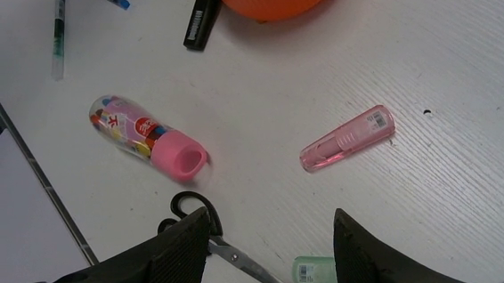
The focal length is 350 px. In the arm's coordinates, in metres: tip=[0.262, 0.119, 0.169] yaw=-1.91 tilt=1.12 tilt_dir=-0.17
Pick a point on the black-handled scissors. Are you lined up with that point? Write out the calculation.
Black-handled scissors: pixel (218, 247)
Spot straight below the gripper: (338, 233)
Offset right in the image ~ -0.114 m
Offset up in the image ~ -0.011 m
Image right, in the arm's axes = (cos(yaw), sin(yaw)) = (cos(-1.91), sin(-1.91)) = (-0.333, -0.943)
Image up, in the arm's axes = (-sin(yaw), cos(yaw)) = (0.943, -0.333)
Move = offset right * image right + offset up * image up = -0.114 * (-0.333, -0.943) + (-0.011) * (0.943, -0.333) = (0.028, 0.111) m
New position = tip + move = (0.262, 0.119) + (0.028, 0.111) = (0.290, 0.230) m
Length of the move = sqrt(0.028**2 + 0.111**2) = 0.114 m
Lined up (within 0.02 m)? 0.114 >= 0.02, so no
